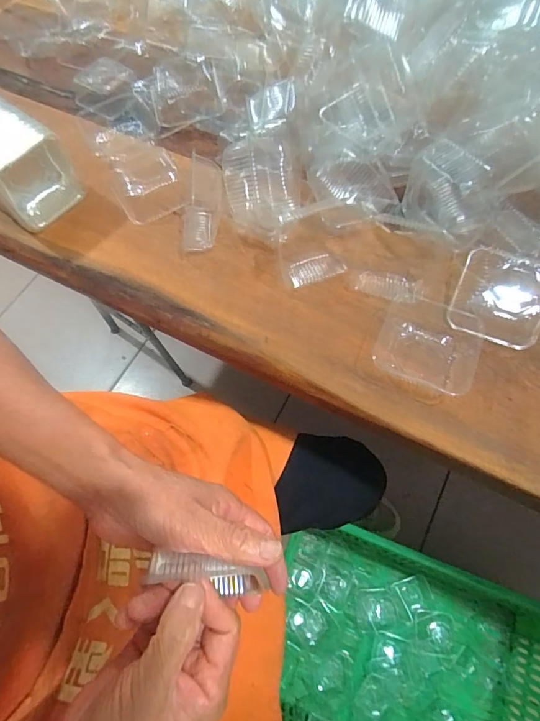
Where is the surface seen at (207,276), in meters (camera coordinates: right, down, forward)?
(-0.058, -0.078, 0.380)

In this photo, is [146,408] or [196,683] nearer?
[196,683]

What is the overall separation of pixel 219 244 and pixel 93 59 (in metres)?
0.325

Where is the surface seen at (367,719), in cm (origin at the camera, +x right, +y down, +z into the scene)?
(17.7, 65.2, 74.7)

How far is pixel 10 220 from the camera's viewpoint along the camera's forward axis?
41.5cm

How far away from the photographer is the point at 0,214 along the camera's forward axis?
419mm

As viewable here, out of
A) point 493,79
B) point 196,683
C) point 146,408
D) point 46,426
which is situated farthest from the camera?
point 146,408

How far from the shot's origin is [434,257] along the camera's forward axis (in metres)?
0.383

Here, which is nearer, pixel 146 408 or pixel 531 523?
pixel 146 408

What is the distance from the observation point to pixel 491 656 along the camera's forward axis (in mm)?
782

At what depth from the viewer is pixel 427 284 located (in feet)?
1.213

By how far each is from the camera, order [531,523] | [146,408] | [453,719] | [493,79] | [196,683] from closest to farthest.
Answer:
[196,683] < [493,79] < [146,408] < [453,719] < [531,523]

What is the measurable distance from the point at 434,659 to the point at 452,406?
727 millimetres

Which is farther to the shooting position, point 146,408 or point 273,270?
point 146,408

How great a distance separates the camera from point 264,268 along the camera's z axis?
386 millimetres

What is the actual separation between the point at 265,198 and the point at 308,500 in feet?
1.060

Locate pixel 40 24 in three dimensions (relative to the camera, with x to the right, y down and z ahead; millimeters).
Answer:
(-311, -454, 556)

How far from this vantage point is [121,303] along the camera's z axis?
38.9 centimetres

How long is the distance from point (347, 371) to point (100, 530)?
211 millimetres

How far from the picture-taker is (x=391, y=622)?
2.647 feet

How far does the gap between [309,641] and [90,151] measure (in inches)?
34.80

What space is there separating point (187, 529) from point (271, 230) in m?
0.280

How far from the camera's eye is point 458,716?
744mm
